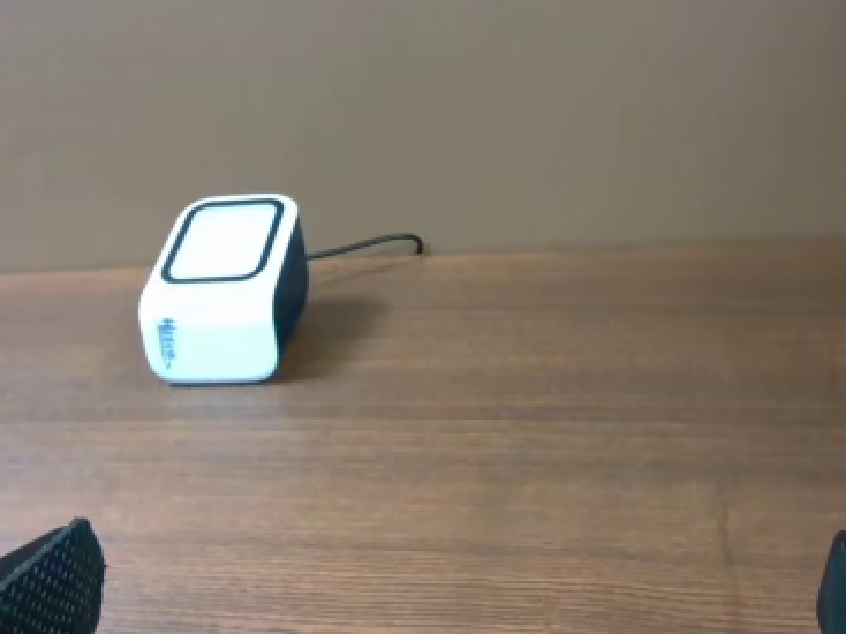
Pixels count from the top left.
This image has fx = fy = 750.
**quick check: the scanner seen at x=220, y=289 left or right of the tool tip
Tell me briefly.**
Confirmed: left.

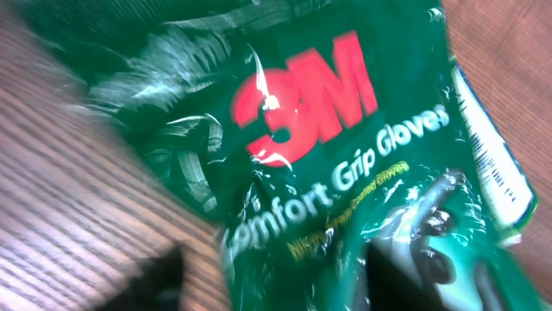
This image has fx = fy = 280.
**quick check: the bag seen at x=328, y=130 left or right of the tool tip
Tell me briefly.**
Confirmed: right.

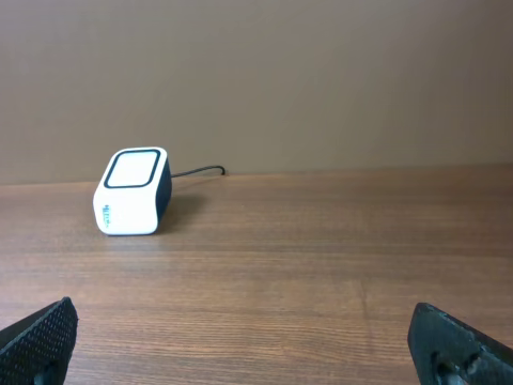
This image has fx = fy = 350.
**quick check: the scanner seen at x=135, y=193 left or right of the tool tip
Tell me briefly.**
Confirmed: left.

